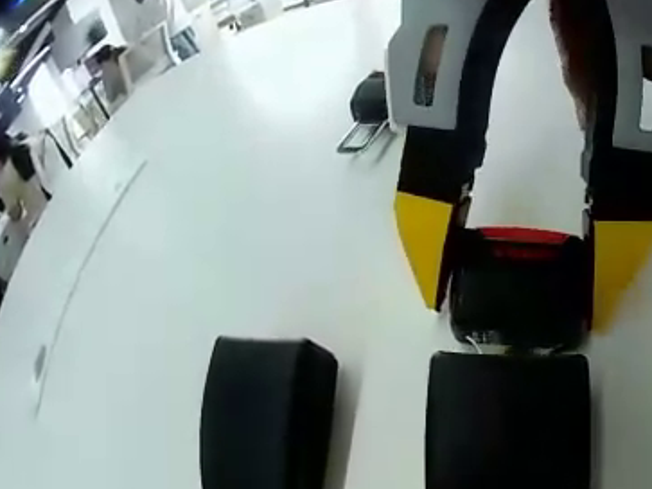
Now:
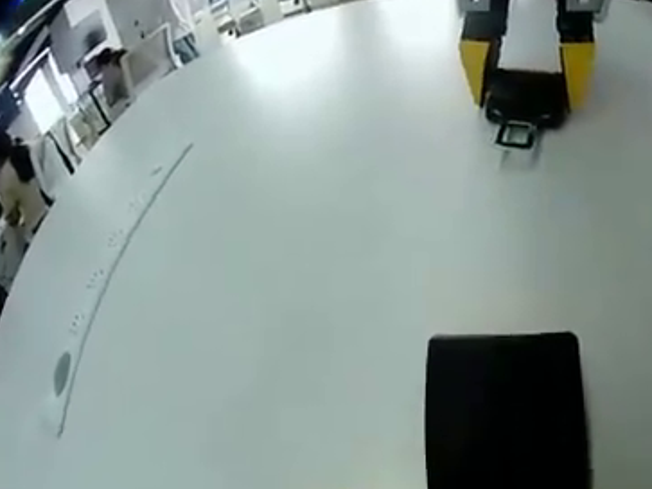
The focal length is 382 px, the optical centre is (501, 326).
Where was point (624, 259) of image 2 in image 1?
hidden
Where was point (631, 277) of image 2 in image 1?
hidden
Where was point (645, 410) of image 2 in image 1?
[406, 407]
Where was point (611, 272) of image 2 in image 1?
hidden
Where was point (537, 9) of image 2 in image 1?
out of view
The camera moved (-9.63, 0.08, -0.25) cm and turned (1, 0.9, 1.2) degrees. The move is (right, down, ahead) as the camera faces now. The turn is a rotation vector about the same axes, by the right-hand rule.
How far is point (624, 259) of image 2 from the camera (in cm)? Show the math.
In image 1: hidden, so can't triangulate
Depth by eye ≈ 17.5 cm
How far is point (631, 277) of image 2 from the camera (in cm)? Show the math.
In image 1: hidden, so can't triangulate
Depth by eye ≈ 17.1 cm
